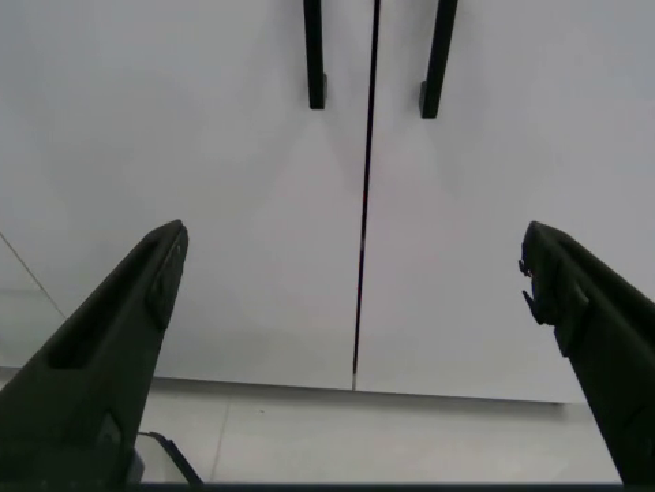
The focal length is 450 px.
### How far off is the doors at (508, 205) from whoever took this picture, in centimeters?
39.4 cm

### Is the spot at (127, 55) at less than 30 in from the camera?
yes

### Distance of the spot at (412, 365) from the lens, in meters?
0.609 m

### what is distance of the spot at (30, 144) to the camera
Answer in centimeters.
39.2 cm

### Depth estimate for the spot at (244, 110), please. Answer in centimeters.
34.7 cm

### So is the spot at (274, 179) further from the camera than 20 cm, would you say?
yes

